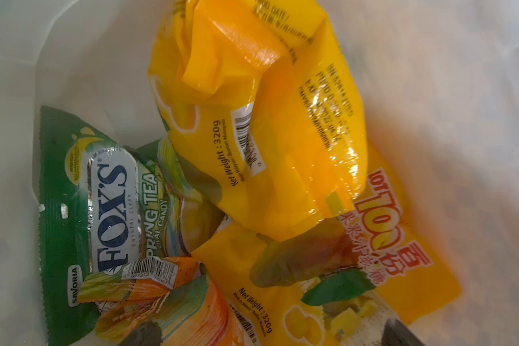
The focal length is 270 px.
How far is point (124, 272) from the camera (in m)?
0.18
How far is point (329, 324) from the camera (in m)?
0.20
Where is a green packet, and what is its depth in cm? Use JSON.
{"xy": [122, 210], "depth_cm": 19.7}
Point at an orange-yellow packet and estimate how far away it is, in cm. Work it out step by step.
Pixel: (256, 96)
Opposite edges: (168, 128), (343, 57)
Size in the image = √((343 - 168)² + (128 - 57)²) = 189 px
True size ≈ 10.0 cm
Depth = focal length · true size / size in the image = 270 · 10.0 / 189 = 14.3 cm
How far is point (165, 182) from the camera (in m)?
0.19
